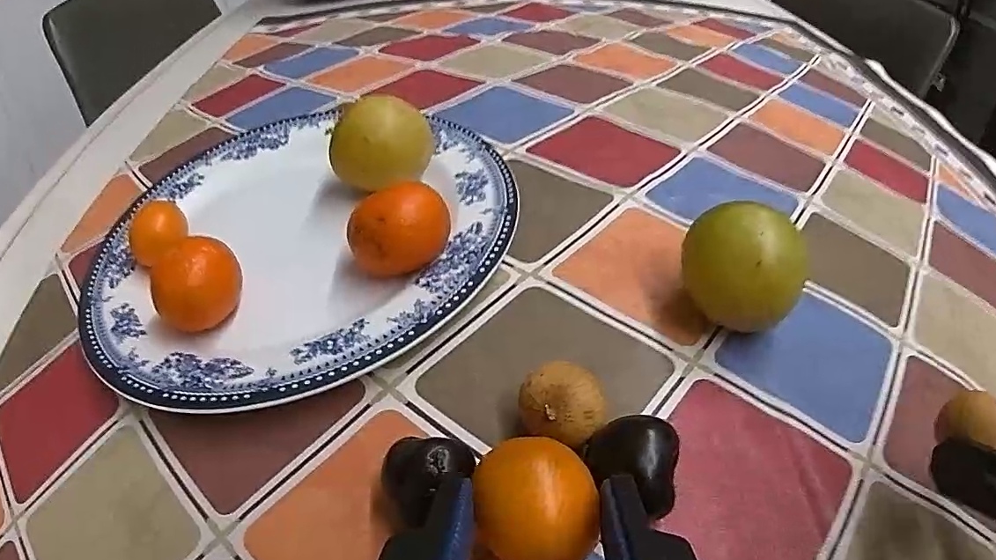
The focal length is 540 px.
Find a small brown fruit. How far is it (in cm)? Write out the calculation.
Position in the image: (559, 400)
Edges: (521, 389), (605, 415)
Span in the image = √((605 - 521)² + (415 - 389)²) = 88 px
Physical span ≈ 2.6 cm
Distance = focal length × physical span / span in the image = 540 × 2.6 / 88 = 16.0 cm
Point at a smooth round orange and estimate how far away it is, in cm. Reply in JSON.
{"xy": [197, 281], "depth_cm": 17.5}
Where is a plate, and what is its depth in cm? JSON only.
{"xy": [314, 324], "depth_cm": 19.6}
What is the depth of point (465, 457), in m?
0.143
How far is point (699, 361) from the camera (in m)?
0.194
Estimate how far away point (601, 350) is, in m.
0.196
